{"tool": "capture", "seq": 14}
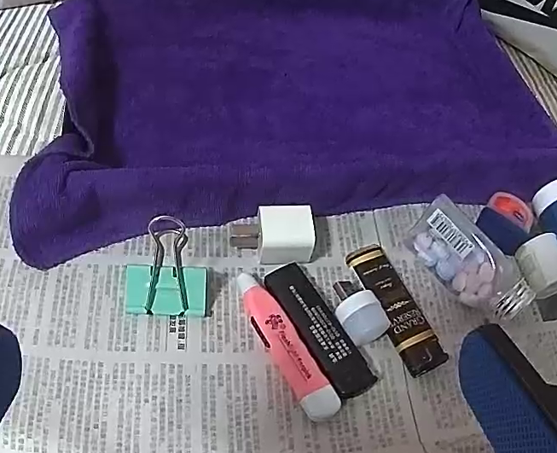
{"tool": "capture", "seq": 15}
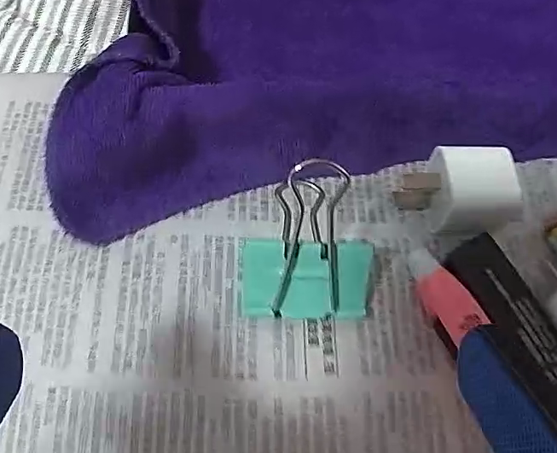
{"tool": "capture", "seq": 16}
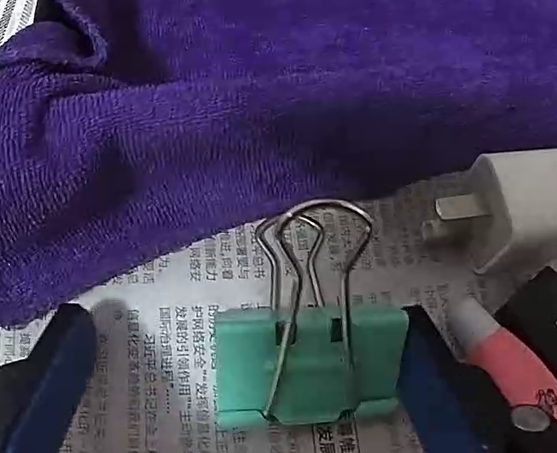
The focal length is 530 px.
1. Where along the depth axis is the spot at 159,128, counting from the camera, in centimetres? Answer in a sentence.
The spot at 159,128 appears at a camera distance of 10.9cm.
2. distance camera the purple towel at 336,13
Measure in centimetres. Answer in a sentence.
From where the picture was taken, the purple towel at 336,13 is about 17.5cm away.
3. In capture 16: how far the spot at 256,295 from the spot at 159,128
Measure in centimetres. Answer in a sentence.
The vector from the spot at 256,295 to the spot at 159,128 has a length of 4.8cm.
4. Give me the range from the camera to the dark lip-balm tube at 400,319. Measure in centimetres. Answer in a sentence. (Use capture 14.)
The range from the camera to the dark lip-balm tube at 400,319 is 27.2cm.
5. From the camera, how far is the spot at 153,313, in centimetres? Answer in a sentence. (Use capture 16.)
Relative to the camera, the spot at 153,313 sits at a depth of 12.5cm.
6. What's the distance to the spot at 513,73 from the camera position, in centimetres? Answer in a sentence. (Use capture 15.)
Along the camera's viewing axis, the spot at 513,73 is 23.1cm out.
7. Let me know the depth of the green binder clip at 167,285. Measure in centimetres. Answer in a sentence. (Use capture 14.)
The distance between the lens and the green binder clip at 167,285 is 26.3cm.
